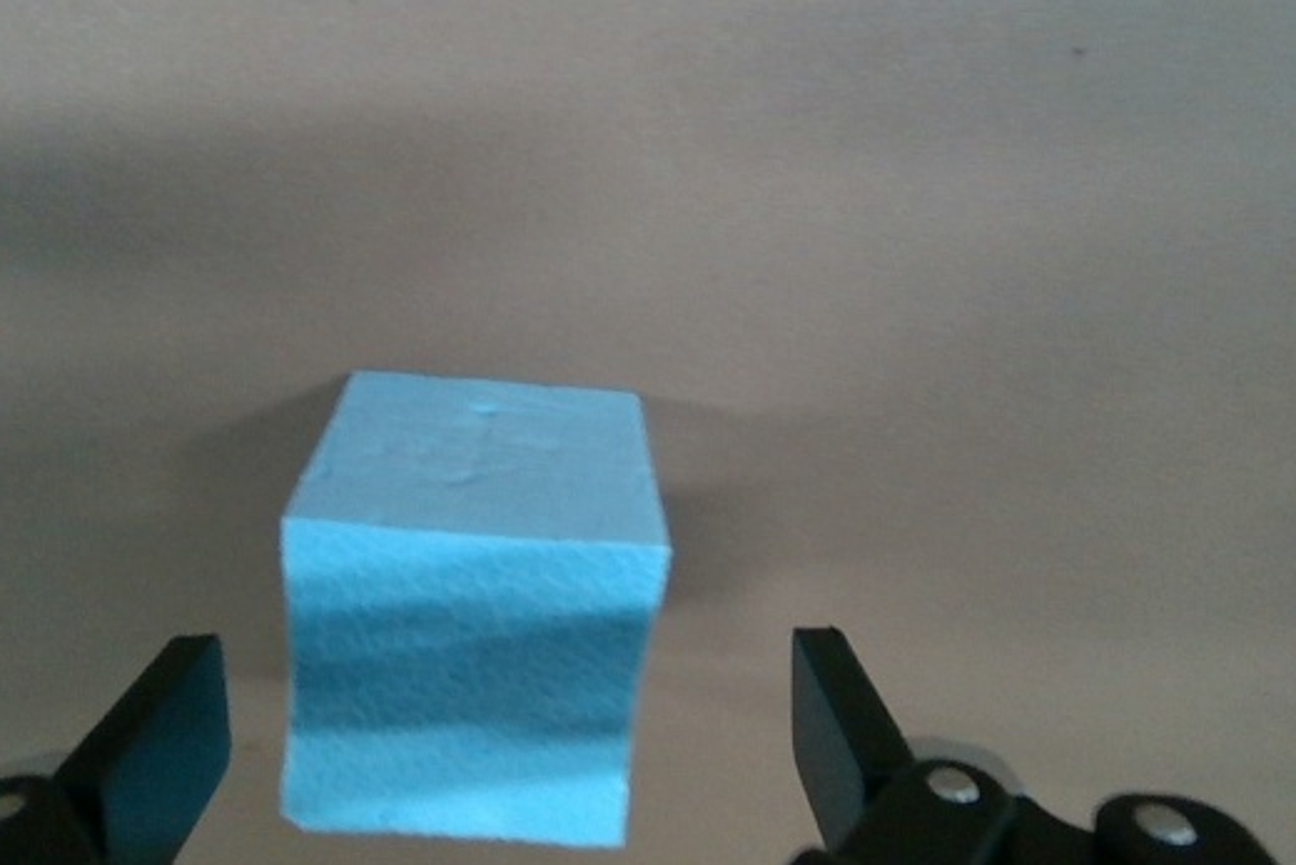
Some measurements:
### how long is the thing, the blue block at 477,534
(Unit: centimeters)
Approx. 8 cm

